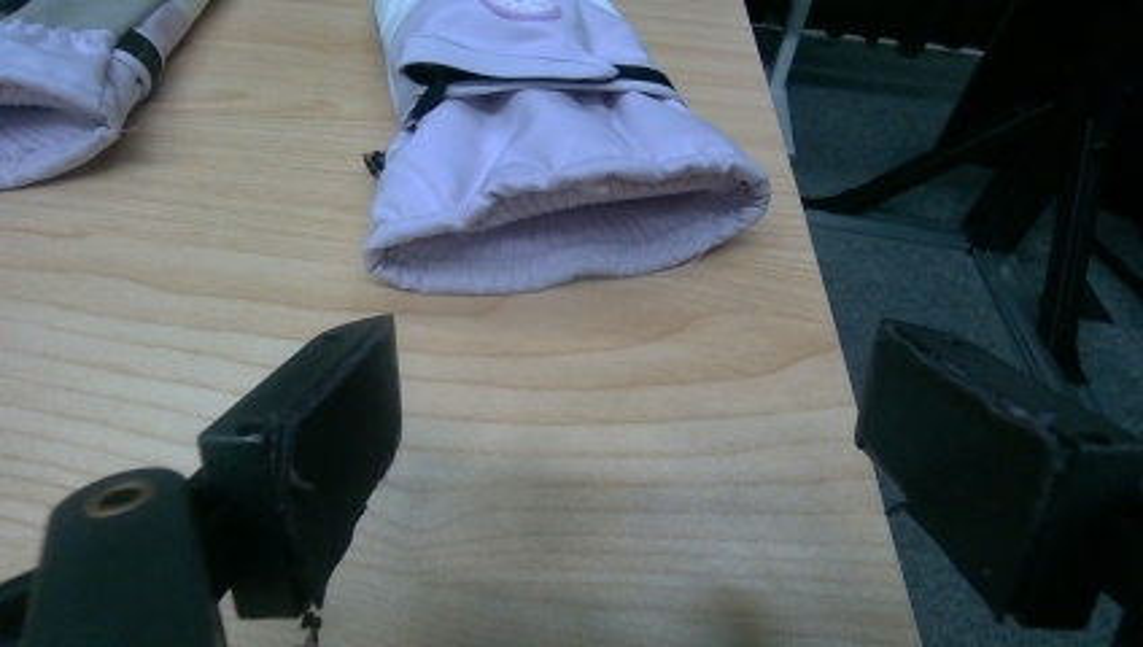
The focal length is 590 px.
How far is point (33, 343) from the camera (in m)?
0.148
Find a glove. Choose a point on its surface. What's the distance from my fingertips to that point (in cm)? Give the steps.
Where the fingertips would meet: at (616, 368), depth ≈ 11.2 cm
Glove: at (562, 179), depth ≈ 14.9 cm
Ahead = object depth − fingertip depth = 14.9 − 11.2 = 3.7 cm
Right of the fingertips ≈ -1.1 cm
Down from the fingertips ≈ -4.5 cm
Total distance = √(ahead² + right² + down²) = √(3.7² + (-1.1)² + (-4.5)²) = 5.9 cm
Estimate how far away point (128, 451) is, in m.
0.129
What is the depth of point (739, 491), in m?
0.131
